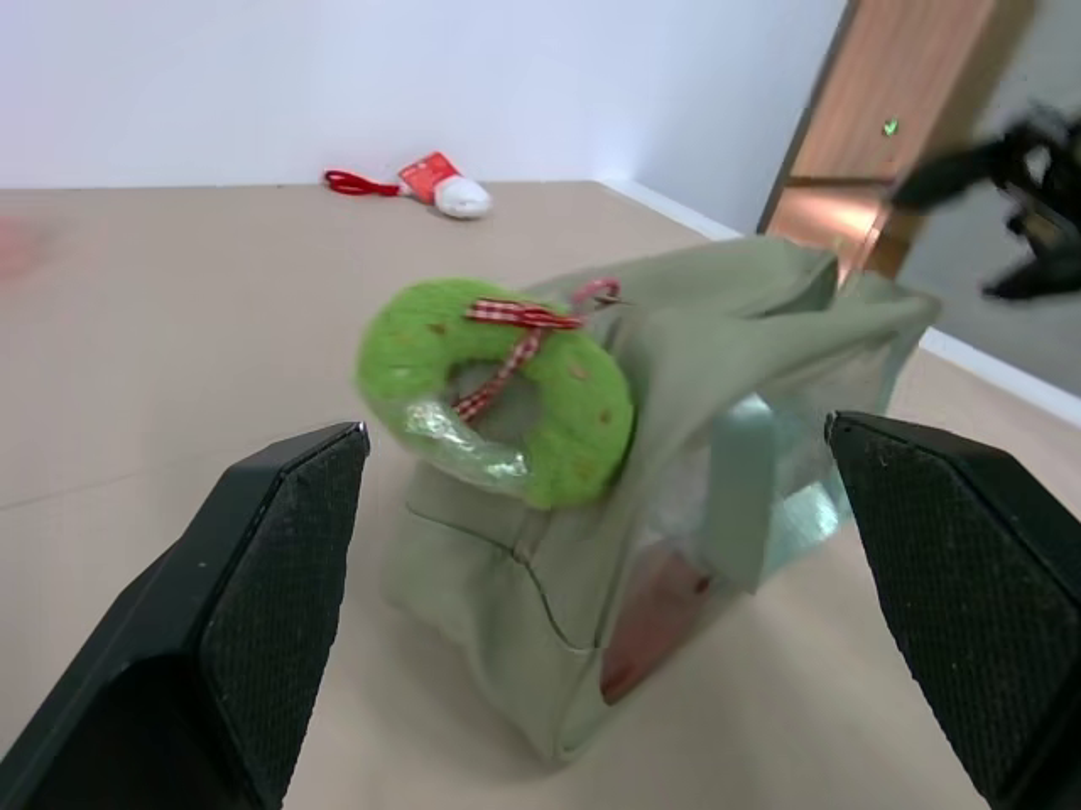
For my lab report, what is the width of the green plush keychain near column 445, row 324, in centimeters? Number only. 7.5
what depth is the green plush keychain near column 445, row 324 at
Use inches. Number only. 7.4
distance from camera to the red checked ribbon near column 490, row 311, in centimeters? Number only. 18.8
